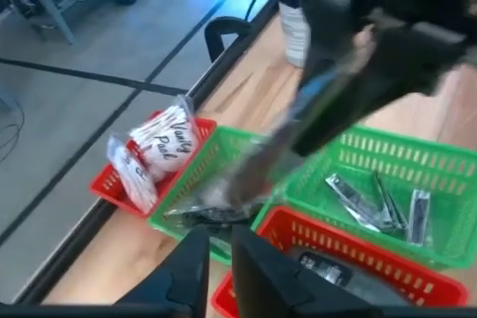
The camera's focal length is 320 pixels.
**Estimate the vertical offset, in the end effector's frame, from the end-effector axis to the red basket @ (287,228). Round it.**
down: 9 centimeters

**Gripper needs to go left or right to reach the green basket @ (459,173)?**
right

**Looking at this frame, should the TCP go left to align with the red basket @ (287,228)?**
no

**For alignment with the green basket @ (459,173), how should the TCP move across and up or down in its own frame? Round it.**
right: 23 centimeters; down: 4 centimeters

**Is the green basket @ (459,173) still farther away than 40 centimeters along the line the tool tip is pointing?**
no

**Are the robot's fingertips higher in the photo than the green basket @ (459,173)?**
no

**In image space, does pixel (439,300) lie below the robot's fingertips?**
yes

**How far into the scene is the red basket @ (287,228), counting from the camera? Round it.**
31 centimeters

